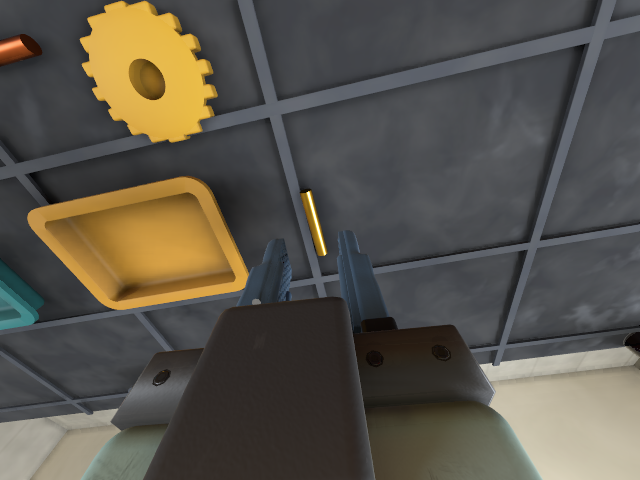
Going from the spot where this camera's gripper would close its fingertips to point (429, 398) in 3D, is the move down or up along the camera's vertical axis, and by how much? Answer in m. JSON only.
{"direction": "down", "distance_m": 0.029}

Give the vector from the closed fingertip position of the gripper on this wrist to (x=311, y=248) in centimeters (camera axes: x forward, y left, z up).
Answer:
(5.1, 0.3, 0.1)

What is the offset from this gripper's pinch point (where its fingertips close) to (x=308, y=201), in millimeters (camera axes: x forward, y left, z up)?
(24, 5, 39)

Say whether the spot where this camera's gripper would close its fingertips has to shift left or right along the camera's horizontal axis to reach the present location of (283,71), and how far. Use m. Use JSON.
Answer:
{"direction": "left", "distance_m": 0.019}

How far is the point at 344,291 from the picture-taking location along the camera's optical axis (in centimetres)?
10.2

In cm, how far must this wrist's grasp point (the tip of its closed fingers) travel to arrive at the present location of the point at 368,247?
7.6

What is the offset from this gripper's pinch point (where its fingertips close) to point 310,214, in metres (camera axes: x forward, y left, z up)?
(0.029, 0.003, 0.029)

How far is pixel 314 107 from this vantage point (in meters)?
0.158

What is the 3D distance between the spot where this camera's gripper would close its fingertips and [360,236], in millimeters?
67

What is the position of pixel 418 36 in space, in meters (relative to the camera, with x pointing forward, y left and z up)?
(0.140, -0.060, 0.123)

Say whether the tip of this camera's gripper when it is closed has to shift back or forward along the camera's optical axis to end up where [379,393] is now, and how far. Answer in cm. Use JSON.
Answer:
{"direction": "back", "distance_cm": 10.3}

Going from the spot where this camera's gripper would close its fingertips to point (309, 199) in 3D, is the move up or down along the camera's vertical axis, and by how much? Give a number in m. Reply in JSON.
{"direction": "up", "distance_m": 0.040}

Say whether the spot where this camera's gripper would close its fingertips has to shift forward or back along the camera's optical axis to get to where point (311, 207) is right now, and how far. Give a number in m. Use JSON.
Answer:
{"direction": "forward", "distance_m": 0.027}

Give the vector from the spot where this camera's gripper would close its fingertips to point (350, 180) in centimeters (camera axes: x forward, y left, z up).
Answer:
(2.6, -2.9, 5.6)

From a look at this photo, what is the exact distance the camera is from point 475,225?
20.5 centimetres

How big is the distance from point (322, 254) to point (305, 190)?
0.194 ft

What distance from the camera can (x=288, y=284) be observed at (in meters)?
0.149

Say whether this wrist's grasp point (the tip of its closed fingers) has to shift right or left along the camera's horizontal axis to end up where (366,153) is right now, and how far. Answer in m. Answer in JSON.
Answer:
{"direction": "right", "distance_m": 0.039}
